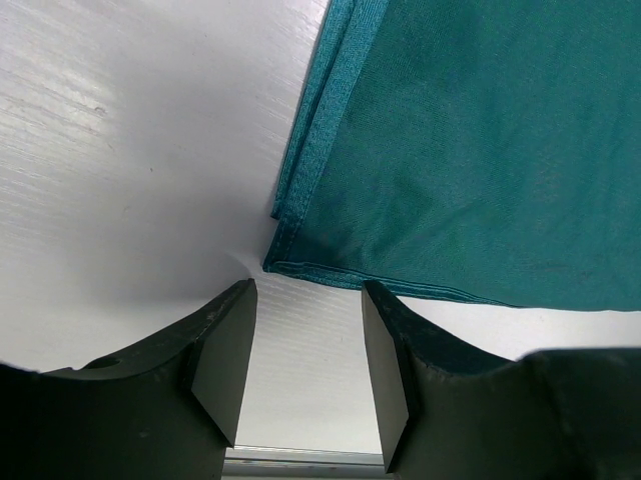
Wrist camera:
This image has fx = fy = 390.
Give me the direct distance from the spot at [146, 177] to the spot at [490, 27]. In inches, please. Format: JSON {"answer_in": 4.7}
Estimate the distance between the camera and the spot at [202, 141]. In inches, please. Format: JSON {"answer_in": 4.7}
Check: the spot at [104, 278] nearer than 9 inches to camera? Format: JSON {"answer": true}
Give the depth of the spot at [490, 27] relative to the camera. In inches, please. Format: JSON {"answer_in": 5.0}
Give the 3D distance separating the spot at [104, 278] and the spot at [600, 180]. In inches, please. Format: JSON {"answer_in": 8.2}
